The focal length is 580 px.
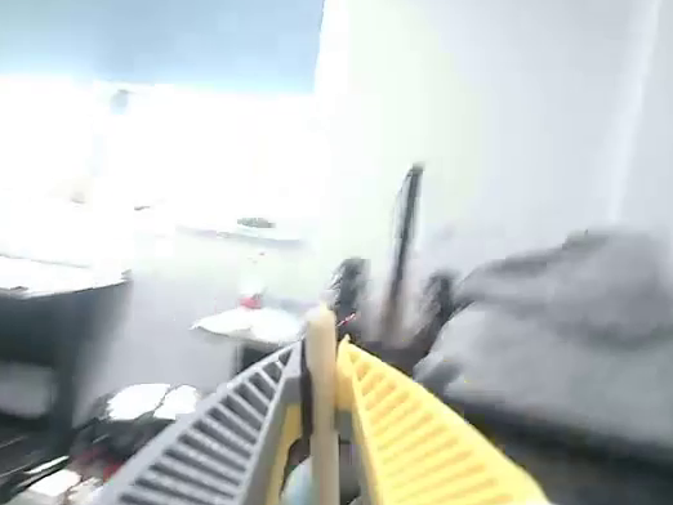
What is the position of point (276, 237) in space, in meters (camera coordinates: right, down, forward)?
(-0.211, -0.052, 2.060)

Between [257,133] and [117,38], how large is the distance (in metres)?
0.64

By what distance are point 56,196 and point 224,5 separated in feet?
3.08

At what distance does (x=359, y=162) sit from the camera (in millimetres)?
2010

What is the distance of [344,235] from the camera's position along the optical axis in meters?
2.01

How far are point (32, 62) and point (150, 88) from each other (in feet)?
1.57

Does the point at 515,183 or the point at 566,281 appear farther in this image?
the point at 515,183

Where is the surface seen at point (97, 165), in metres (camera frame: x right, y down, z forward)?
(-0.882, -0.321, 2.185)

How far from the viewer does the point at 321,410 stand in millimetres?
128

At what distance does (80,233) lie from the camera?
218.9cm

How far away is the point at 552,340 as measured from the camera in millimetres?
784

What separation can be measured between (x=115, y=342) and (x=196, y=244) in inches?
18.55

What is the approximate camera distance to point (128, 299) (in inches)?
85.07

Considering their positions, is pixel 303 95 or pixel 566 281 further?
pixel 303 95

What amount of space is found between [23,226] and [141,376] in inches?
28.55

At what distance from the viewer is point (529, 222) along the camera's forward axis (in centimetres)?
189.8

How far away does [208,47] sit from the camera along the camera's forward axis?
6.919 feet

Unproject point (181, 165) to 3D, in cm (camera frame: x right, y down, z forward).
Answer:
(-56.4, -31.6, 213.9)

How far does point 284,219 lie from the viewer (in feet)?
6.76

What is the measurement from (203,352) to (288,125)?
33.82 inches
